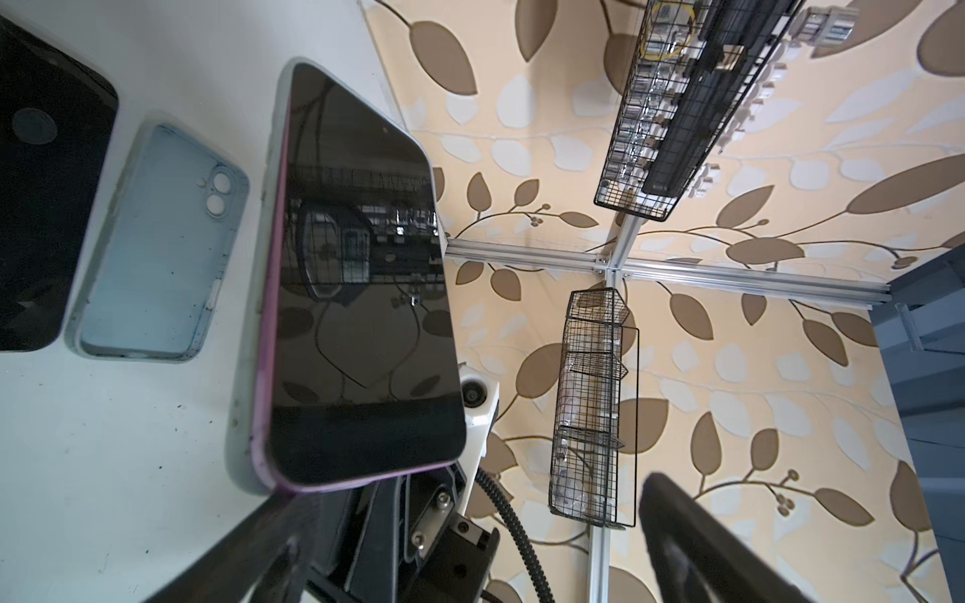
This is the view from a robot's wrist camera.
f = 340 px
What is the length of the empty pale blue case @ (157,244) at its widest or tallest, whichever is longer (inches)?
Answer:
6.0 inches
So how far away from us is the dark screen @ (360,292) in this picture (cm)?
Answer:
10.3 centimeters
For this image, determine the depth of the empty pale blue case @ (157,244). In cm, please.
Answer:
23.2 centimeters
